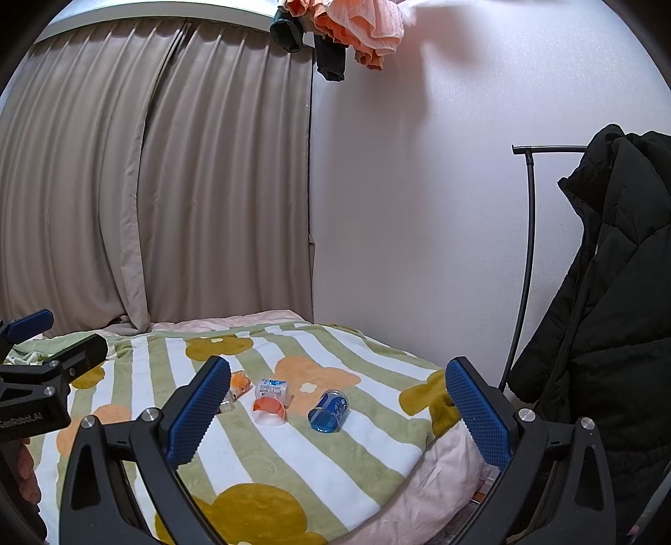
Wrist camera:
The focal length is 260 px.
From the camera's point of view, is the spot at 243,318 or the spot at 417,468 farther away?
spot at 243,318

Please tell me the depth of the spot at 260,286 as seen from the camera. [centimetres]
138.9

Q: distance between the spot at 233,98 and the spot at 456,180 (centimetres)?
124.3

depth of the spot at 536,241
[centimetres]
56.3

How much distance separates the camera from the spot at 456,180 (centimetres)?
74.4

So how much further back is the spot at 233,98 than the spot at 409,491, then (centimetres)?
72.3

